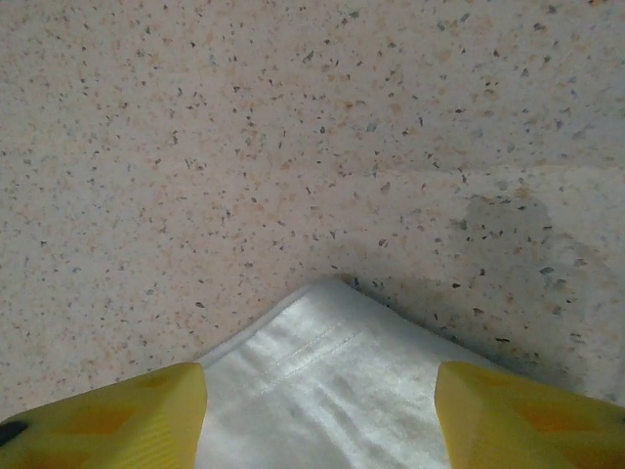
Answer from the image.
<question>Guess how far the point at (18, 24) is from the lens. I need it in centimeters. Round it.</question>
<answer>21 cm</answer>
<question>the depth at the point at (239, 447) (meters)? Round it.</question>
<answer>0.15 m</answer>
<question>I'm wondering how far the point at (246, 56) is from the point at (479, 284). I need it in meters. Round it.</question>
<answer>0.12 m</answer>
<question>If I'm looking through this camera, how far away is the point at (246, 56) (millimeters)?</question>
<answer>149 mm</answer>
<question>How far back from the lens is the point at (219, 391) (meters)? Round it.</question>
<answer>0.16 m</answer>
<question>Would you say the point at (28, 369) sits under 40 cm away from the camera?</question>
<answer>yes</answer>
